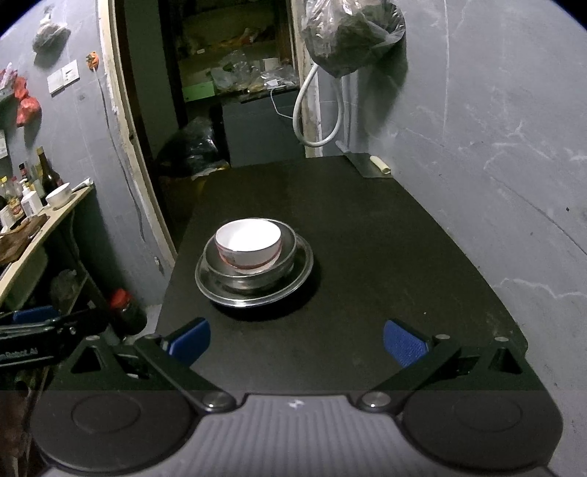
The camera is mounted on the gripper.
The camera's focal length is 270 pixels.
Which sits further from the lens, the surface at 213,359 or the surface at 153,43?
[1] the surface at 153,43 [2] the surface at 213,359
1
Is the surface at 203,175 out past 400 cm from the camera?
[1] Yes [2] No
2
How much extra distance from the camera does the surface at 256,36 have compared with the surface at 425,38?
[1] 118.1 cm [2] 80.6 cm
1
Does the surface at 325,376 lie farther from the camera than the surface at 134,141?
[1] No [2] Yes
1
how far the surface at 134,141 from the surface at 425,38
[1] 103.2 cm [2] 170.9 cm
1
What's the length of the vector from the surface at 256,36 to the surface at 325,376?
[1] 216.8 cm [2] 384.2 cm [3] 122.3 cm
1
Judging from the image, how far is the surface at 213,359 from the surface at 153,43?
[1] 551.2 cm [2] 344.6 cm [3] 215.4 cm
3
